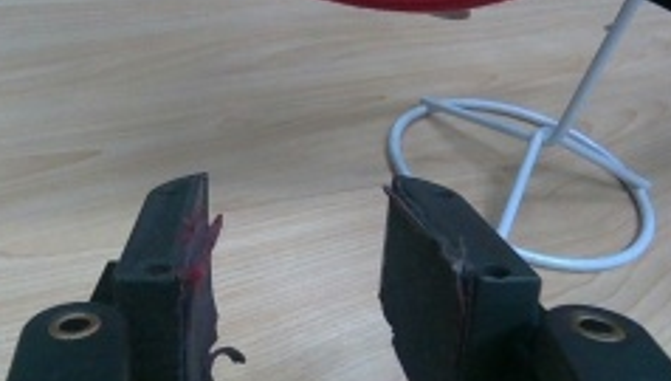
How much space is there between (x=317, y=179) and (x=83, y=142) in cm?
11.4

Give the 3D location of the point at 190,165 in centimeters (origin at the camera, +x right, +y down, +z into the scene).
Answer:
(-6.9, -1.2, 28.4)

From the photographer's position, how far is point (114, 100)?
310 mm

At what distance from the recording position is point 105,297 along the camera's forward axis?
3.14 inches

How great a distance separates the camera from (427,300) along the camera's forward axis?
90mm

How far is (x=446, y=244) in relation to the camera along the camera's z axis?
3.38 inches

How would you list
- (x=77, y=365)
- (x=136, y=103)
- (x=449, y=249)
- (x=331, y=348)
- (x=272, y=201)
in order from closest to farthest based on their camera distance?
(x=77, y=365)
(x=449, y=249)
(x=331, y=348)
(x=272, y=201)
(x=136, y=103)

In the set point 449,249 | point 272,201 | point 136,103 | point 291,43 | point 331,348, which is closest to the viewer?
point 449,249

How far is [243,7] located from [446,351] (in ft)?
1.291

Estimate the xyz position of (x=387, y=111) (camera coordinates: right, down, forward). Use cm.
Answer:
(2.9, -4.5, 36.5)

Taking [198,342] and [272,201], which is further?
[272,201]

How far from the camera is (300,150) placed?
0.314 meters

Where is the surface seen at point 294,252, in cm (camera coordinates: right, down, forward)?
(-1.8, 2.6, 25.6)

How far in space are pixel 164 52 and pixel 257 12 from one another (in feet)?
0.313

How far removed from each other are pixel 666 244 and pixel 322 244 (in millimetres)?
176

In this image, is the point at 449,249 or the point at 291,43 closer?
the point at 449,249

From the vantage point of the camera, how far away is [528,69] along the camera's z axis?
0.455m

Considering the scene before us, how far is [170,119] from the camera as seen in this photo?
309mm

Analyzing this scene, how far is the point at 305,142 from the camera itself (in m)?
0.322

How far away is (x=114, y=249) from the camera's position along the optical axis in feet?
0.759

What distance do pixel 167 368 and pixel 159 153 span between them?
22.3 centimetres

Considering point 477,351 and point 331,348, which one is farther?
point 331,348
